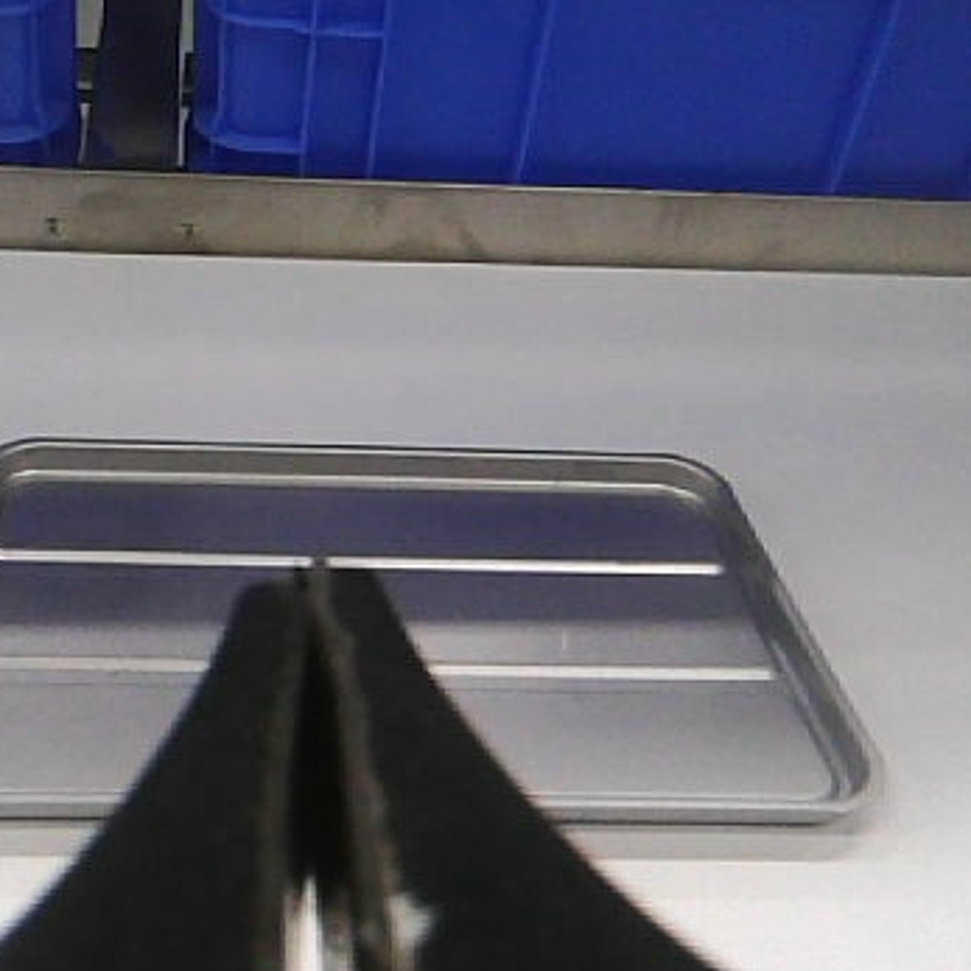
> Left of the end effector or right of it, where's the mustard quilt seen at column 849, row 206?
not visible
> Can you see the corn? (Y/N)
N
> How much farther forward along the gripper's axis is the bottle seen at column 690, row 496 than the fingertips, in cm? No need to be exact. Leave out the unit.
no bottle visible
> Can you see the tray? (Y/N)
Y
